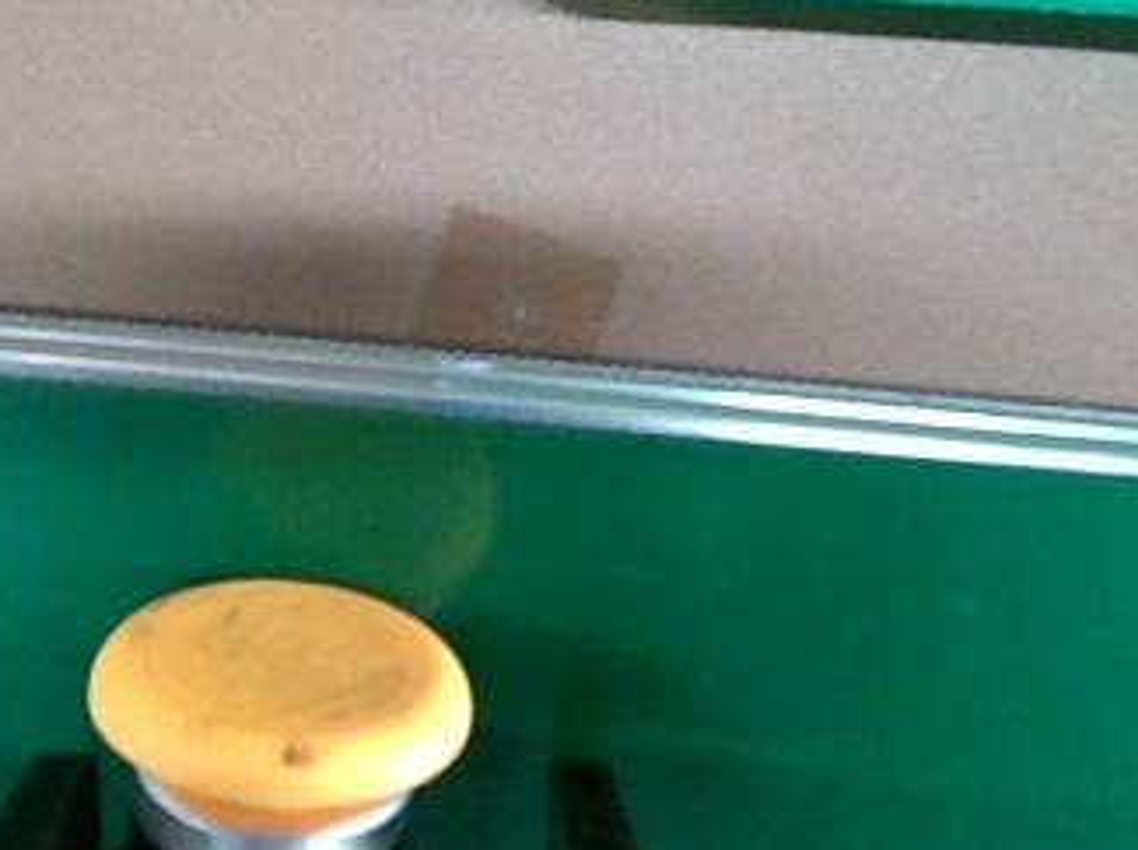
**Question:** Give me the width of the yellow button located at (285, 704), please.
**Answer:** 3.8 centimeters

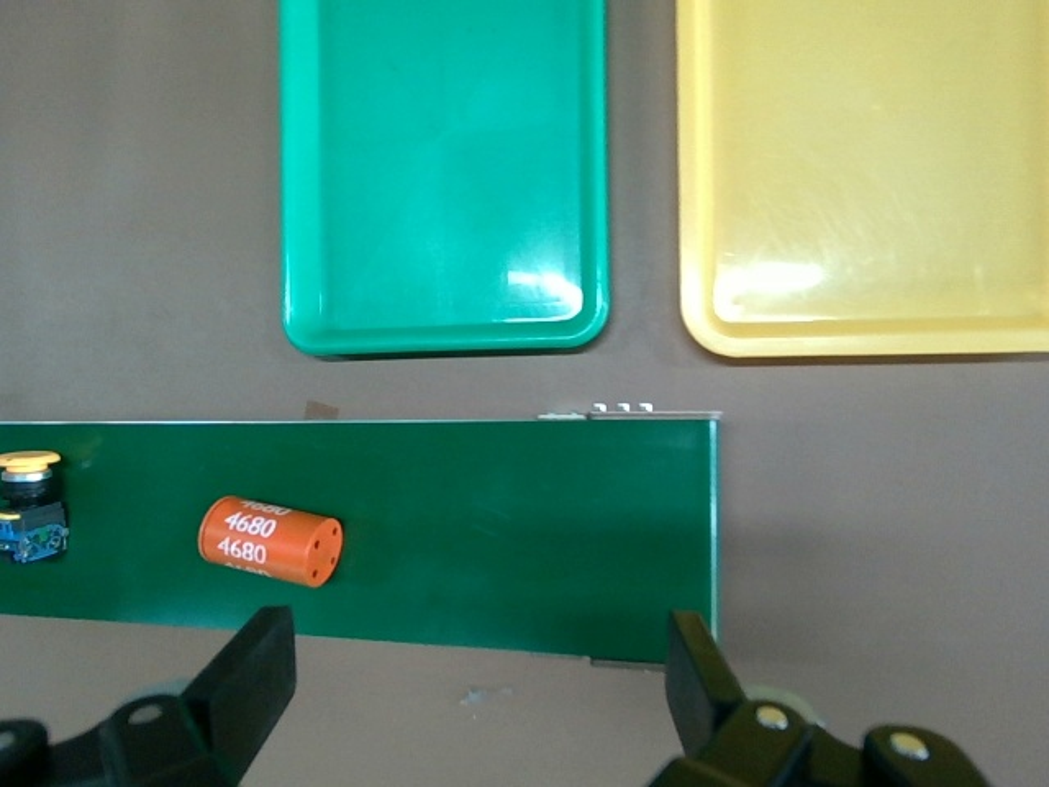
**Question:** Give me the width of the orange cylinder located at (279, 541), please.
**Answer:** 4.5 centimeters

